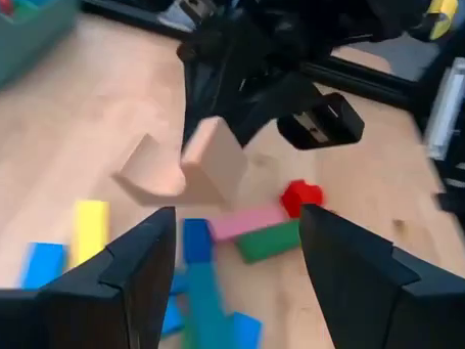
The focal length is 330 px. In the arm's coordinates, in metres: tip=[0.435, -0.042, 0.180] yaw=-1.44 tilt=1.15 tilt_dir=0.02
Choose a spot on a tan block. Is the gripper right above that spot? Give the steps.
Tan block: at (217, 165)
Where the gripper would land: below the image
Error right in the image ~ -0.002 m
Error up in the image ~ 0.039 m
Image right, in the arm's axes = (cos(yaw), sin(yaw)) = (cos(-1.44), sin(-1.44)) = (0.130, -0.991)
Image up, in the arm's axes = (-sin(yaw), cos(yaw)) = (0.991, 0.130)
Move = error right * image right + error up * image up = -0.002 * (0.130, -0.991) + 0.039 * (0.991, 0.130) = (0.038, 0.007) m
Target = tip + move = (0.435, -0.042) + (0.038, 0.007) = (0.473, -0.035) m
Length of the move = sqrt(0.038**2 + 0.007**2) = 0.039 m
Lined up (within 0.02 m)? 0.039 >= 0.02, so no
